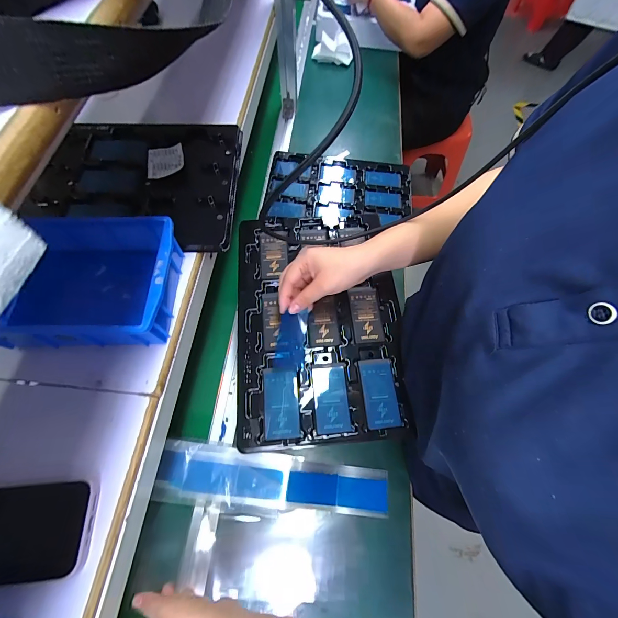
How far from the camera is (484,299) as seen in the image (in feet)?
0.721

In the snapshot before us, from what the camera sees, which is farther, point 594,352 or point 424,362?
point 424,362

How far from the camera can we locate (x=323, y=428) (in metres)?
0.374

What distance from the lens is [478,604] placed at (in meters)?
0.995

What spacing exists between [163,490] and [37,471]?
0.220m

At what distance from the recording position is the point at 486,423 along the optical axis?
195 millimetres

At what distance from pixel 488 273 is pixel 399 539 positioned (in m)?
0.433

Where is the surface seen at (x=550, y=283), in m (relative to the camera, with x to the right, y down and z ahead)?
(0.149, -0.016, 0.185)

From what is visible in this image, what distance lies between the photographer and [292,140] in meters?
0.835

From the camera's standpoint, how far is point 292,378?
0.396m

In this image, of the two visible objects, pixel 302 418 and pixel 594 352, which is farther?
pixel 302 418

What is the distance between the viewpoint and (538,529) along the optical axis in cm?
16.7

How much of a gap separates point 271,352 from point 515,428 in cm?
28.1

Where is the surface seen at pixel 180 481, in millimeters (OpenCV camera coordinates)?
(-191, 255, 475)

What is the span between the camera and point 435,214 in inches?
13.66

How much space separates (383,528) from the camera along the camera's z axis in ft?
1.541

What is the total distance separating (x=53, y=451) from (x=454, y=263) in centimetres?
39.7

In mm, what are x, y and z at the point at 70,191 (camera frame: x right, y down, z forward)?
(-320, -159, 418)

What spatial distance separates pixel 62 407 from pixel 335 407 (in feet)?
0.936

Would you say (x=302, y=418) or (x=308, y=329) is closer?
(x=302, y=418)

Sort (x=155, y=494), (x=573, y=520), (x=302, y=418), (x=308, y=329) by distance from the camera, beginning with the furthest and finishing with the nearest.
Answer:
(x=155, y=494)
(x=308, y=329)
(x=302, y=418)
(x=573, y=520)

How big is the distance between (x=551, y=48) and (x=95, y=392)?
2835mm

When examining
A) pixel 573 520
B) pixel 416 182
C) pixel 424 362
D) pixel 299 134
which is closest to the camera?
pixel 573 520
